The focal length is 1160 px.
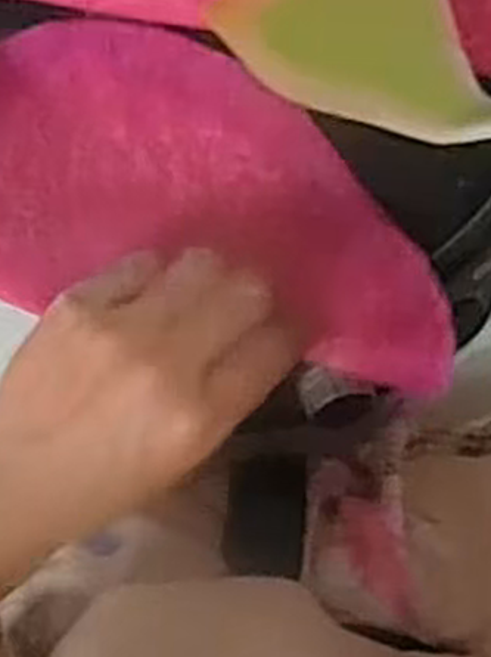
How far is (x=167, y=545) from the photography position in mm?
430

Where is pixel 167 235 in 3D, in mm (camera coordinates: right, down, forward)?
(-32, -37, 469)

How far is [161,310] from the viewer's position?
0.376m

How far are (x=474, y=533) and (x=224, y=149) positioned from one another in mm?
182

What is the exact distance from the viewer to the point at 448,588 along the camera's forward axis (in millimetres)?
445

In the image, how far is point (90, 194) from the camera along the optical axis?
1.521ft

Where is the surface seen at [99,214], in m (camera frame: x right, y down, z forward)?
(-0.059, -0.045, 0.464)

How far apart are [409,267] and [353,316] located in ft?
0.104

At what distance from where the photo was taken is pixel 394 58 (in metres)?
0.411

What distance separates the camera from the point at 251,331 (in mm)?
381

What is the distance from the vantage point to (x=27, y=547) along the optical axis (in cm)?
37.5

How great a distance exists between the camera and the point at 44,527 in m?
0.375

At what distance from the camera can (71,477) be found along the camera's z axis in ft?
1.223

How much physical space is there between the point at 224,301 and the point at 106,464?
2.56 inches

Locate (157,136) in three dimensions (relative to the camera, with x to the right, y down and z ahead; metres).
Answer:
(-0.036, -0.077, 0.473)
